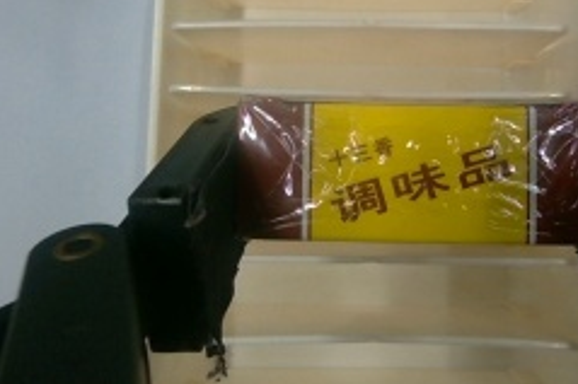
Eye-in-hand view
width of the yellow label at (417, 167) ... 1.8 centimetres.
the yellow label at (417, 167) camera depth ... 7.2 centimetres.
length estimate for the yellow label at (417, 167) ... 3.0 centimetres.
